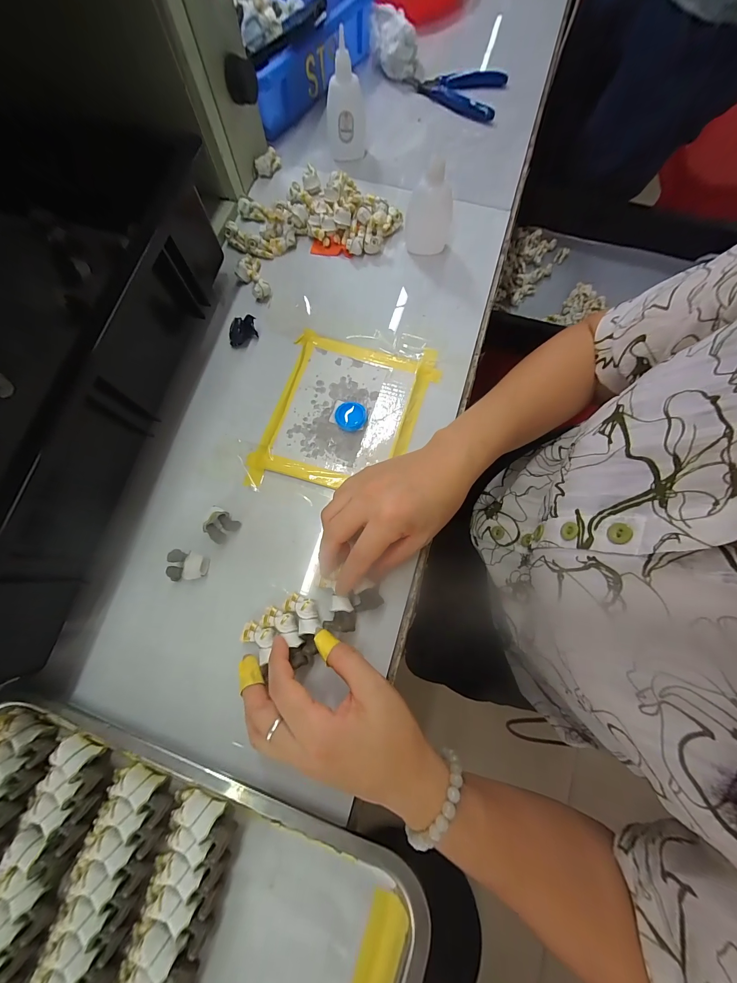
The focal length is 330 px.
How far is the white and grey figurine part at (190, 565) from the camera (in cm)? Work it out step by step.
Opposite edges: (166, 565), (209, 565)
Real span ≈ 3.5 cm
Span in pixels = 209 − 166 = 43 px
Distance = focal length × real span / span in pixels = 330 × 3.5 / 43 = 26.9 cm
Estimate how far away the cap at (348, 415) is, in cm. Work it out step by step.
Opposite edges: (333, 417), (368, 417)
Real span ≈ 3.3 cm
Span in pixels = 368 − 333 = 35 px
Distance = focal length × real span / span in pixels = 330 × 3.3 / 35 = 31.1 cm
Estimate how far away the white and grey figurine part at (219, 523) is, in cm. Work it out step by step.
Opposite edges: (211, 510), (237, 532)
Real span ≈ 2.9 cm
Span in pixels = √((237 − 211)² + (532 − 510)²) = 34 px
Distance = focal length × real span / span in pixels = 330 × 2.9 / 34 = 28.1 cm
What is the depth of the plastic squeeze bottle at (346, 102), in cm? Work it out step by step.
Opposite edges: (341, 25), (345, 162)
Real span ≈ 15.4 cm
Span in pixels = √((345 − 341)² + (162 − 25)²) = 137 px
Distance = focal length × real span / span in pixels = 330 × 15.4 / 137 = 37.1 cm
